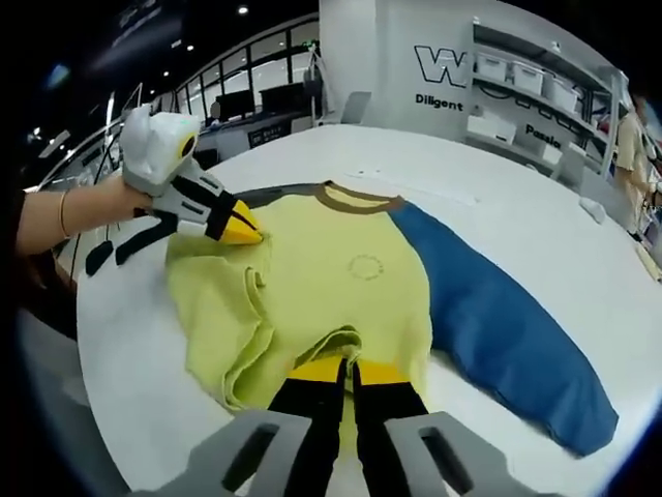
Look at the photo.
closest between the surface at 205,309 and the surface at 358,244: The surface at 205,309
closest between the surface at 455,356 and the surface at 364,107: The surface at 455,356
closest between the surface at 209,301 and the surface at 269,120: The surface at 209,301
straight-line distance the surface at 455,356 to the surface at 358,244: 152 millimeters
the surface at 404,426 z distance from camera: 49 millimeters
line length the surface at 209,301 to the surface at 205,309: 8 millimeters
